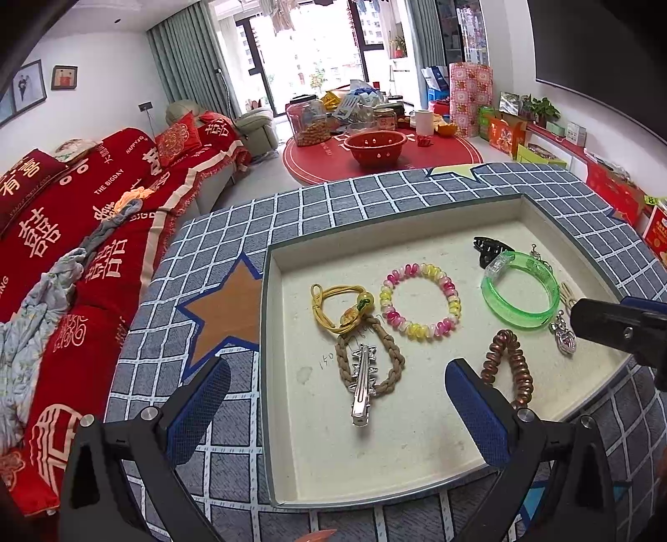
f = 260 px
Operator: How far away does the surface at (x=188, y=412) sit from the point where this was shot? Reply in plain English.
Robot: That's 6.8 centimeters.
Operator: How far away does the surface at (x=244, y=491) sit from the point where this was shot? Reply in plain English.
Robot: That's 12.3 centimeters.
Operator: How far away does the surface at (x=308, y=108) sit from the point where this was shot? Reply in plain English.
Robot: That's 103.7 centimeters.
